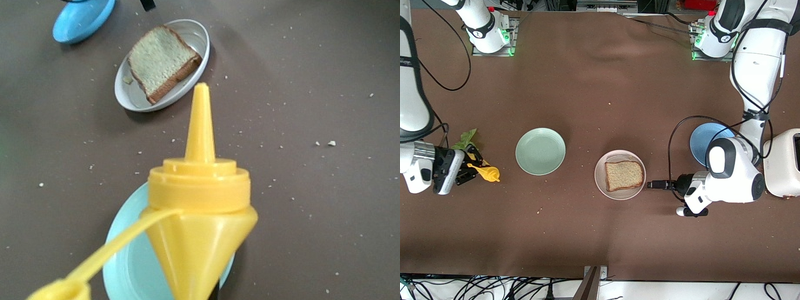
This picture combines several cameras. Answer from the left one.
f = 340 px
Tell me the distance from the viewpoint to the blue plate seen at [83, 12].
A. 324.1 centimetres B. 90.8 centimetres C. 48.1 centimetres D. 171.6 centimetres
B. 90.8 centimetres
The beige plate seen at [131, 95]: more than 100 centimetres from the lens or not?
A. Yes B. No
B. No
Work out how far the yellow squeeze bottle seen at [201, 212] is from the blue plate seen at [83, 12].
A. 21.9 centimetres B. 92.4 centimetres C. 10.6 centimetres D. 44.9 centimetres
B. 92.4 centimetres
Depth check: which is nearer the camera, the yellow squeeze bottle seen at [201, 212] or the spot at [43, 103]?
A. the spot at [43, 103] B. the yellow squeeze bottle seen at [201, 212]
B. the yellow squeeze bottle seen at [201, 212]
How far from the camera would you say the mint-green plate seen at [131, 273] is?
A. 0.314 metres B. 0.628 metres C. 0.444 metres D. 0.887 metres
C. 0.444 metres
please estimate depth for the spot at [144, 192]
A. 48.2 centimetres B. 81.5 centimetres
A. 48.2 centimetres
